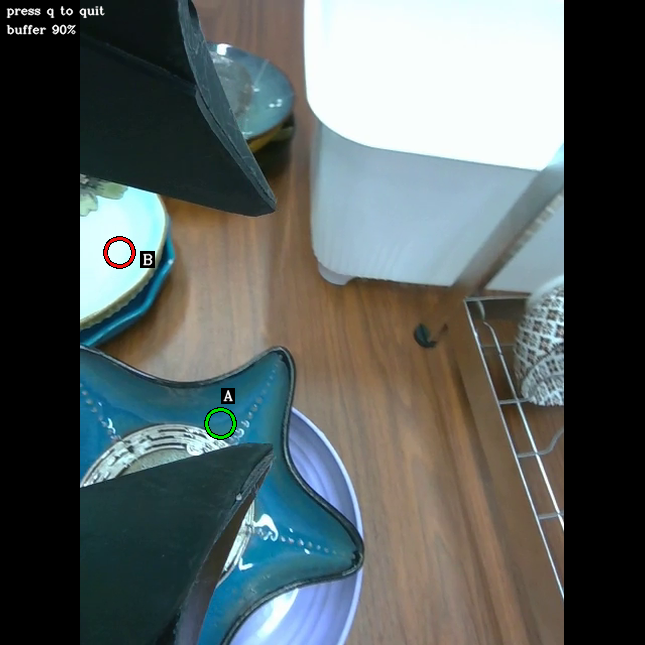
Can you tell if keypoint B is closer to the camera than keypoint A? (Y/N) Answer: N
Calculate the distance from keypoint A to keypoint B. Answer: 16.7 cm
